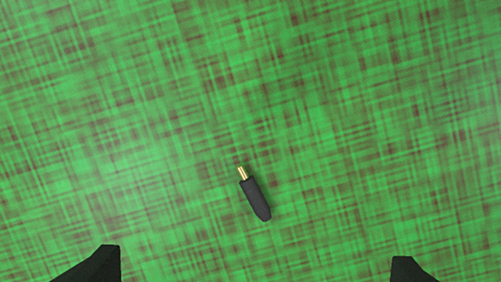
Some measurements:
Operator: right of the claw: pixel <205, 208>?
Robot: No.
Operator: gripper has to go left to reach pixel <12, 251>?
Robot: Yes.
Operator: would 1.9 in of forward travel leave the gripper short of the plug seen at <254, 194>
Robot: Yes.
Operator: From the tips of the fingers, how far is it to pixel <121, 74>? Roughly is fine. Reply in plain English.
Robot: approx 7 in
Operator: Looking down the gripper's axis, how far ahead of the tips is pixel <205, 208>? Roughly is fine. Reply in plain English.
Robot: 5 in forward.
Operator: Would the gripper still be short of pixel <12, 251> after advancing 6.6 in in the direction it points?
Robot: No.
